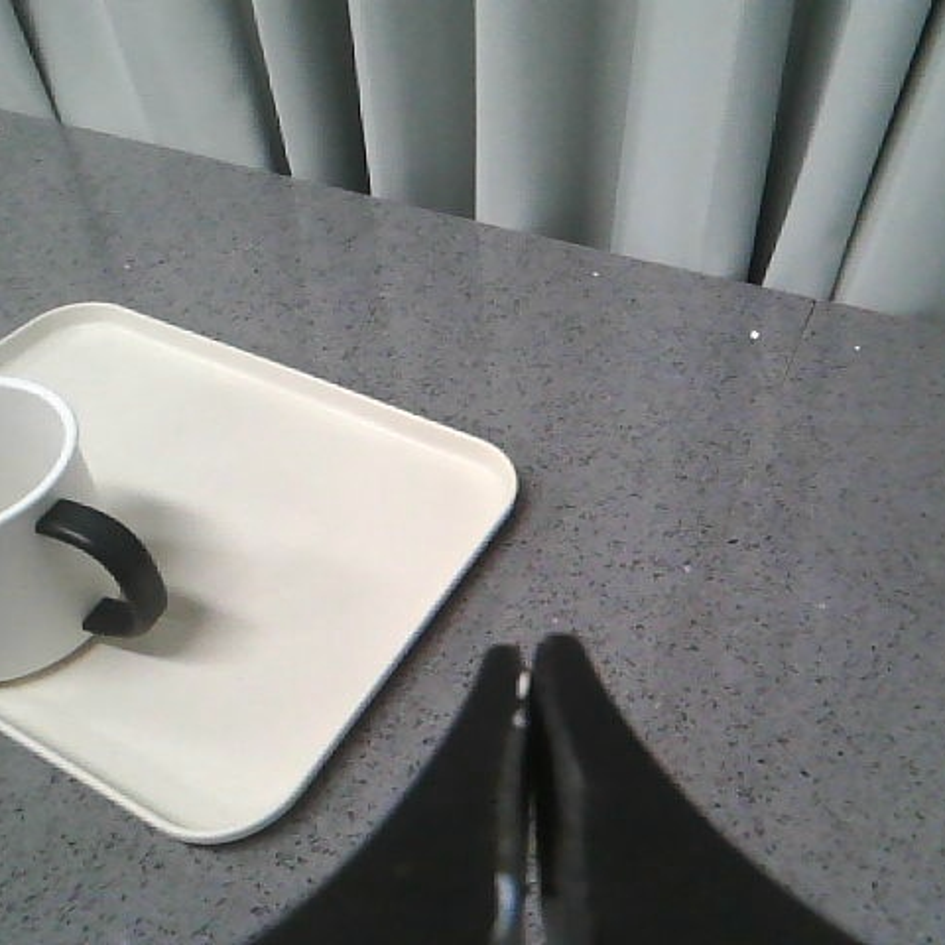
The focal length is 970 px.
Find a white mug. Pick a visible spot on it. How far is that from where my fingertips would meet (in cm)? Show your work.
Where the fingertips would meet: at (550, 715), depth ≈ 11.7 cm
White mug: at (0, 595), depth ≈ 35.1 cm
Forward = object depth − fingertip depth = 35.1 − 11.7 = 23.4 cm
Right of the fingertips ≈ -19.1 cm
Down from the fingertips ≈ 2.0 cm
Straight-line distance = √(forward² + right² + down²) = √(23.4² + (-19.1)² + 2.0²) = 30.3 cm
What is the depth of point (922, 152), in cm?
51.3
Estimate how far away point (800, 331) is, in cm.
56.6
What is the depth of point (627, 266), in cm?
61.8
